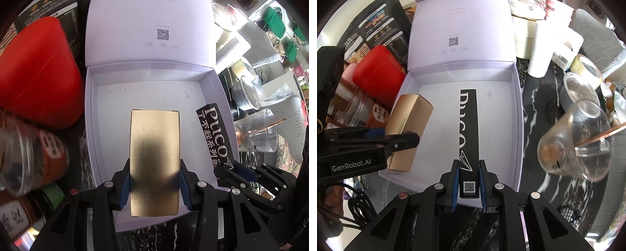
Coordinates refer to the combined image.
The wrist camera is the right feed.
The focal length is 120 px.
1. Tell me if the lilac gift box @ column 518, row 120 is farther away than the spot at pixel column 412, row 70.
no
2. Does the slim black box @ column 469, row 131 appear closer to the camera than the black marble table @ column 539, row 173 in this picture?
yes
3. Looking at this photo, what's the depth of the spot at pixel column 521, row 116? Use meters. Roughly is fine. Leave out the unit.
0.14
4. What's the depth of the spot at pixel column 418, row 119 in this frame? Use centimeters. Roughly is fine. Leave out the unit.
14
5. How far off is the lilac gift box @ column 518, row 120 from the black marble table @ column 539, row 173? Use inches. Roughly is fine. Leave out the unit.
4
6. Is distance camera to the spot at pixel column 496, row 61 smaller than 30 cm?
yes
